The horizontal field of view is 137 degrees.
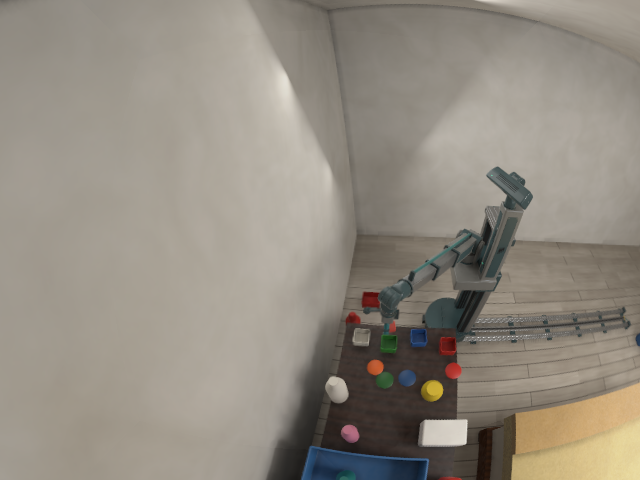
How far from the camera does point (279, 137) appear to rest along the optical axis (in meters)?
1.05

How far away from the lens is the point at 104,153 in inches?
13.47

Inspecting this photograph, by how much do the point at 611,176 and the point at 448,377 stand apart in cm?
328.4

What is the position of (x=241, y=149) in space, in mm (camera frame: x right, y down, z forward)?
(-248, -286, 786)

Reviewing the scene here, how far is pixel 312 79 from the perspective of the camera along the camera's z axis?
142.7 cm

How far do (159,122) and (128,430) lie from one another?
653 millimetres

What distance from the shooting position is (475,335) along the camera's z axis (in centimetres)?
210.6

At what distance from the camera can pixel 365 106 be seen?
227.0 cm

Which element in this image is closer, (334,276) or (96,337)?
(96,337)

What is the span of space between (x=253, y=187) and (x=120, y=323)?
613mm

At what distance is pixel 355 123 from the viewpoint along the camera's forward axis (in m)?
2.41

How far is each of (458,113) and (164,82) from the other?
2453 mm

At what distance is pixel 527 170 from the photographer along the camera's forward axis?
2202 mm

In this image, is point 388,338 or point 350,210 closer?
point 388,338

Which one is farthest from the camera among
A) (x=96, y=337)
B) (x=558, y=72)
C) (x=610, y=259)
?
(x=610, y=259)

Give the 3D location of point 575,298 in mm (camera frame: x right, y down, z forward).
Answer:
(2942, 674, 2016)

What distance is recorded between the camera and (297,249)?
132.1 centimetres

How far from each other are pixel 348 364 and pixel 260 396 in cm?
59.4

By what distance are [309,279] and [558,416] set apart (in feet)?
6.21

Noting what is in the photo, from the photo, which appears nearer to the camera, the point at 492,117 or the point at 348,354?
the point at 348,354

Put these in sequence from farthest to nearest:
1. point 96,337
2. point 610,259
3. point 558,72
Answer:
point 610,259, point 558,72, point 96,337

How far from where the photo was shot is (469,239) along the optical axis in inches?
55.10

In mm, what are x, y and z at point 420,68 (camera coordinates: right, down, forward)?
(879, -1500, 1887)
